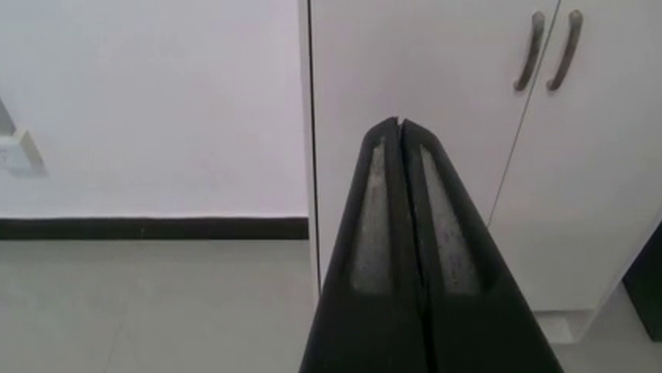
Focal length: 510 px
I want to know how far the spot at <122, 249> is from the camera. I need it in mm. 1104
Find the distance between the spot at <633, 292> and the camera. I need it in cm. 101.0
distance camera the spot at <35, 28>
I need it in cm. 77.9
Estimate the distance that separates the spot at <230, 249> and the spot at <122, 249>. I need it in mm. 224
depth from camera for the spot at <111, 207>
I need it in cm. 106.2
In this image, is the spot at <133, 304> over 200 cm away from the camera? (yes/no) No.
